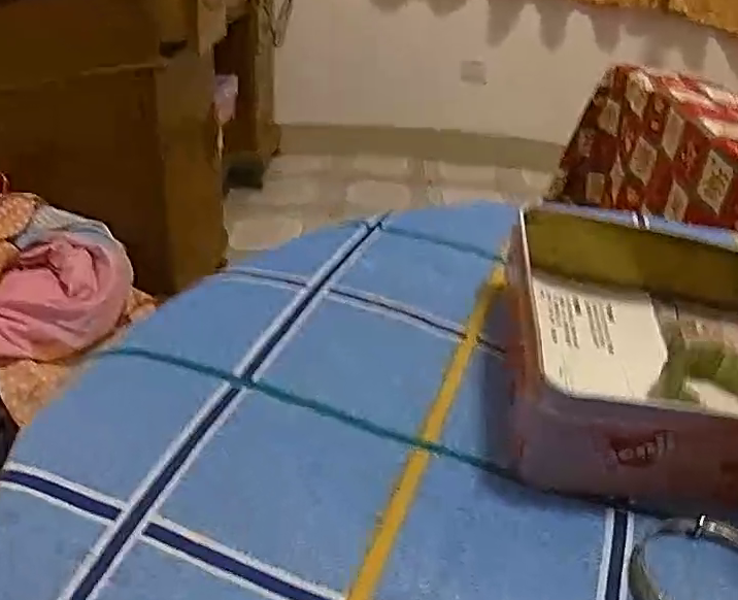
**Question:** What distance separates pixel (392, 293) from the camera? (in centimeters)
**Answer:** 32.4 centimeters.

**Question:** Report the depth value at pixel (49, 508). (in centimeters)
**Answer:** 19.5 centimeters.

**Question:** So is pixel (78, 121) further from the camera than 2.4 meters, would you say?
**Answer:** No.

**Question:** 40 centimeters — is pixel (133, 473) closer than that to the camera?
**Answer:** Yes.

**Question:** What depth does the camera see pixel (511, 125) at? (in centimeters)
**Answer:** 222.7 centimeters.

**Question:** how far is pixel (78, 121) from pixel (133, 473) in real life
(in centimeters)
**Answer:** 101.1 centimeters.

